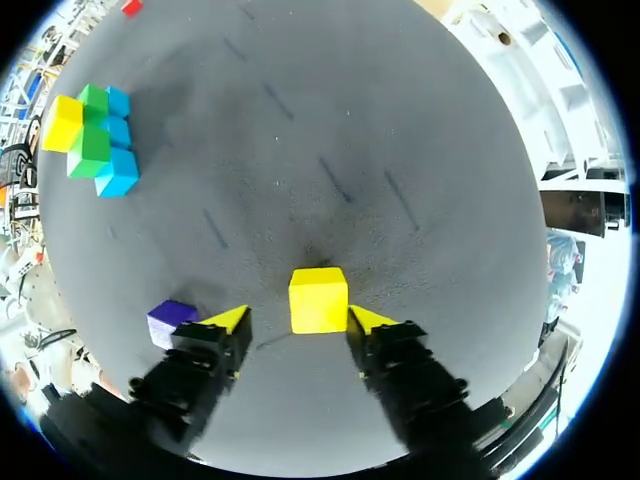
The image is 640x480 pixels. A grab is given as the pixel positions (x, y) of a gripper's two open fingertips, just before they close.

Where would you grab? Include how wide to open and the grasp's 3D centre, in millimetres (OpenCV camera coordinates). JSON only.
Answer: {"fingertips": [[276, 292], [360, 290]], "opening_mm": 52, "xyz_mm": [7, 36, 127]}

